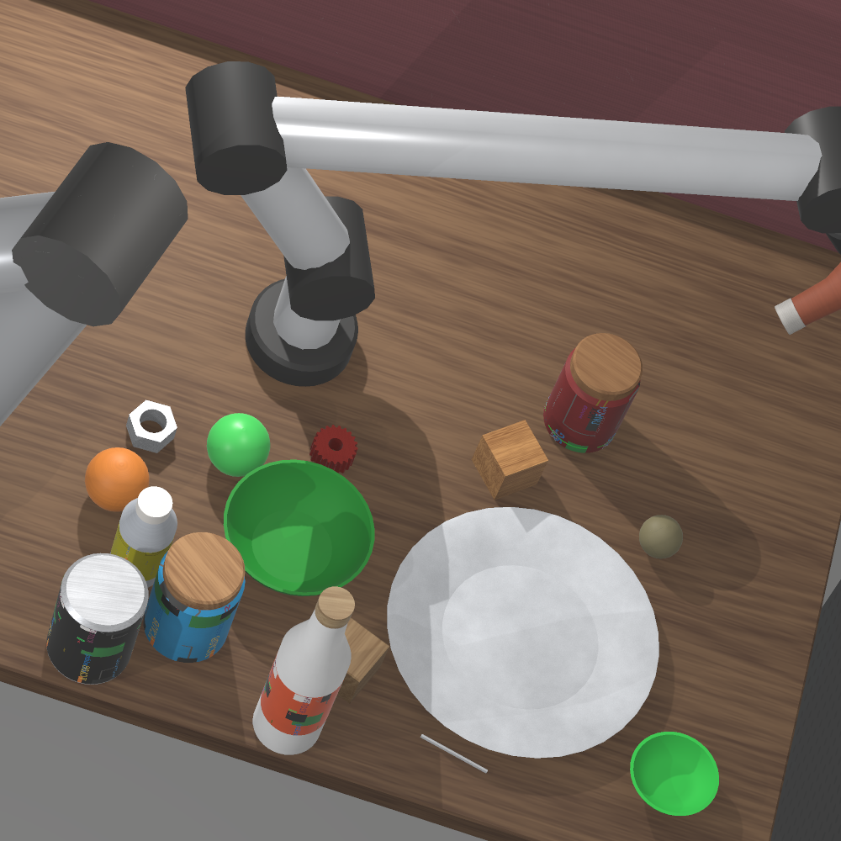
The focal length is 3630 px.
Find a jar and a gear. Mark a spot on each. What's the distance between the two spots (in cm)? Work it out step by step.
Jar: pixel (593, 393), depth ~ 325.4 cm
Gear: pixel (336, 443), depth ~ 328.0 cm
Gap across the image ~ 23.5 cm
Depth gap = 328.0 - 325.4 = 2.6 cm
Total distance = sqrt(gap across the image**2 + depth gap**2) = sqrt(23.5**2 + 2.6**2) = 23.6 cm
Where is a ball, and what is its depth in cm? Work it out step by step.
Position in the image: (116, 478)
Opposite edges: (92, 500), (137, 455)
Size in pixels = sqrt((137 - 92)**2 + (500 - 455)**2) = 64 px
Real size ~ 5.6 cm
Depth = focal length * real size / size in pixels = 3630 * 5.6 / 64 = 317.6 cm
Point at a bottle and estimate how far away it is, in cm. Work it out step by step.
Position in the image: (146, 531)
Opposite edges: (120, 521), (171, 545)
Size in pixels = sqrt((171 - 120)**2 + (545 - 521)**2) = 56 px
Real size ~ 4.8 cm
Depth = focal length * real size / size in pixels = 3630 * 4.8 / 56 = 311.1 cm
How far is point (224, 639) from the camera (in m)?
3.151
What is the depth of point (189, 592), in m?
3.057
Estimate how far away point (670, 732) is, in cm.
319.2
